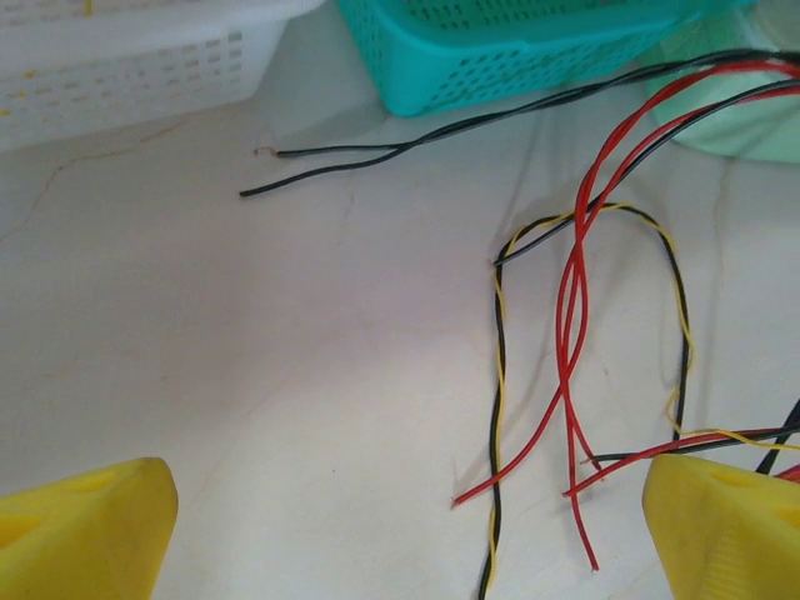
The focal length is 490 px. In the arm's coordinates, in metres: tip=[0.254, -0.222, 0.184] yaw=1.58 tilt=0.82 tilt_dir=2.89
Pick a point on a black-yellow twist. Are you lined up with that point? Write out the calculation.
Black-yellow twist: at (499, 375)
Going straight down, the gripper lands at: (323, 475)
Offset right in the image ~ 0.098 m
Offset up in the image ~ 0.053 m
Image right, in the arm's axes = (cos(yaw), sin(yaw)) = (cos(1.58), sin(1.58)) = (-0.009, 1.000)
Image up, in the arm's axes = (-sin(yaw), cos(yaw)) = (-1.000, -0.009)
Move = offset right * image right + offset up * image up = 0.098 * (-0.009, 1.000) + 0.053 * (-1.000, -0.009) = (-0.054, 0.098) m
New position = tip + move = (0.254, -0.222) + (-0.054, 0.098) = (0.200, -0.124) m
Length of the move = sqrt((-0.054)**2 + 0.098**2) = 0.112 m
Lined up (within 0.02 m)? 0.112 >= 0.02, so no
